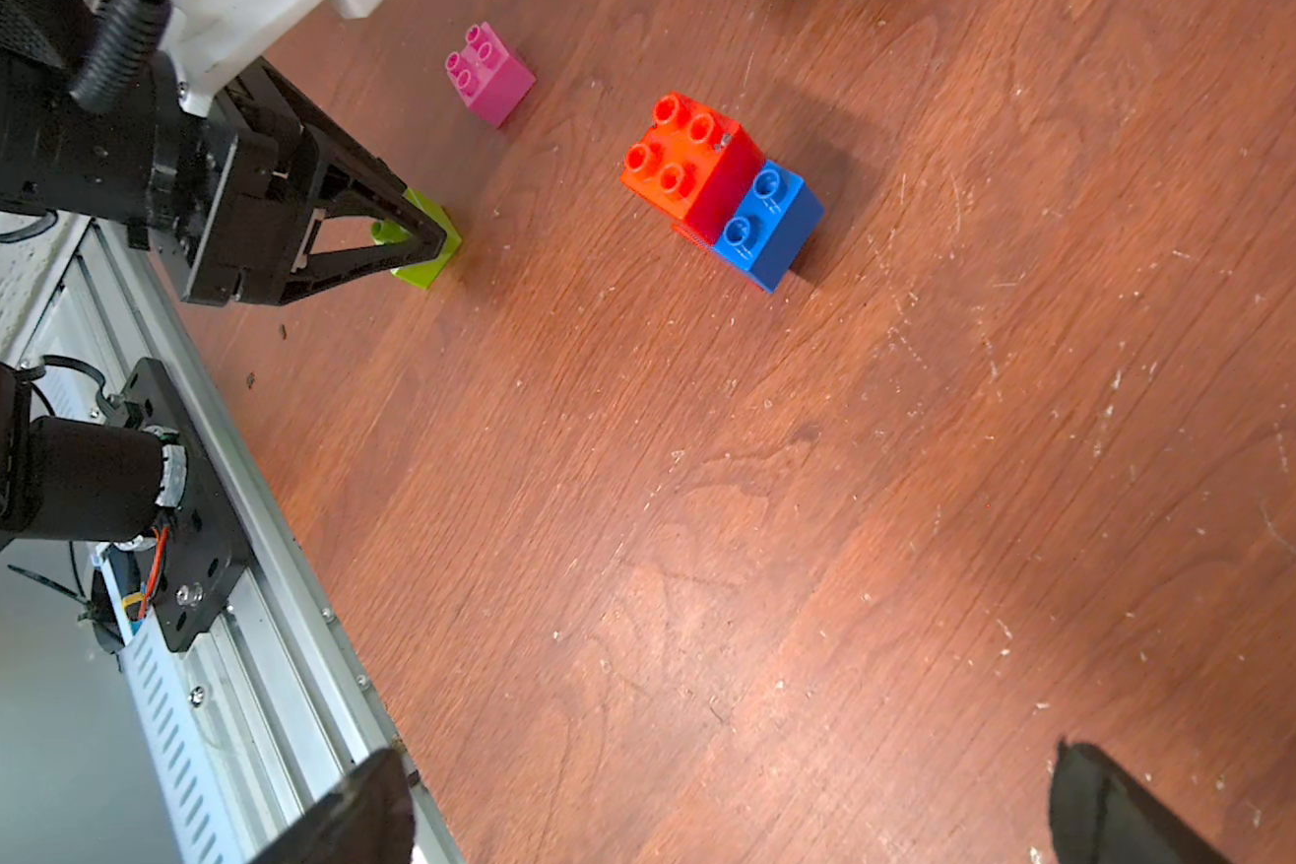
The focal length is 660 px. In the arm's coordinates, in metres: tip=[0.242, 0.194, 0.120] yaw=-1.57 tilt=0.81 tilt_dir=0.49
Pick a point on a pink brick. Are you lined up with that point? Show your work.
Pink brick: pixel (490, 77)
Spot straight below the gripper: (912, 682)
Offset right in the picture ≈ -0.180 m
Offset up in the picture ≈ 0.239 m
Picture right, in the arm's axes = (cos(yaw), sin(yaw)) = (cos(-1.57), sin(-1.57)) = (0.001, -1.000)
Picture up, in the arm's axes = (-sin(yaw), cos(yaw)) = (1.000, 0.001)
Move = offset right * picture right + offset up * picture up = -0.180 * (0.001, -1.000) + 0.239 * (1.000, 0.001) = (0.239, 0.180) m
Target = tip + move = (0.242, 0.194) + (0.239, 0.180) = (0.481, 0.374) m
Distance to move = sqrt(0.239^2 + 0.180^2) = 0.299 m
Lined up (within 0.02 m)? 0.299 >= 0.02, so no
